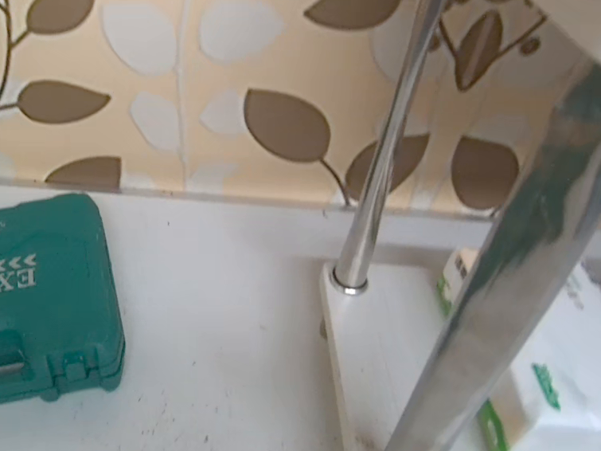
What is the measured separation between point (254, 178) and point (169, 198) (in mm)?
104

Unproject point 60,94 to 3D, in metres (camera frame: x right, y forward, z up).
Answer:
(-0.263, 0.539, 0.136)

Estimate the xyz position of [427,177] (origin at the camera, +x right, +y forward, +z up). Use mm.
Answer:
(131, 666, 53)

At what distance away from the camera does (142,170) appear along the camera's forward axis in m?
0.613

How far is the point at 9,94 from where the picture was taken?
1.742ft

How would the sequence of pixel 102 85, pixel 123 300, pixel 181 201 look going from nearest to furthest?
pixel 123 300
pixel 102 85
pixel 181 201

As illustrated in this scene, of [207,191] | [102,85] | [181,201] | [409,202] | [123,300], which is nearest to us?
[123,300]

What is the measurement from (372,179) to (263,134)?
232 mm

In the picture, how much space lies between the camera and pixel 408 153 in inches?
25.31

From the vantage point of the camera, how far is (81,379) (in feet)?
1.310

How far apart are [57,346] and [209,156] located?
0.296 metres

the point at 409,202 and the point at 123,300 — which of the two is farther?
the point at 409,202

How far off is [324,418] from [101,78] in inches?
14.80

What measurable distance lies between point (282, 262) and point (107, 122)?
24.2 centimetres

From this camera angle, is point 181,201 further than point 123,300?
Yes

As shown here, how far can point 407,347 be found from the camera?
435 millimetres

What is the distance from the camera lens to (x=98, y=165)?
0.602 meters

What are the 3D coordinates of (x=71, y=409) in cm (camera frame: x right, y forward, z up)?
(-18.3, 40.3, -14.0)

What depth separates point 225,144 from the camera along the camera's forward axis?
1.981 ft

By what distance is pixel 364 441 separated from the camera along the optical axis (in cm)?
37.6

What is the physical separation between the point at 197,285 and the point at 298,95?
0.215 metres

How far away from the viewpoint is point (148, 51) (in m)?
0.523
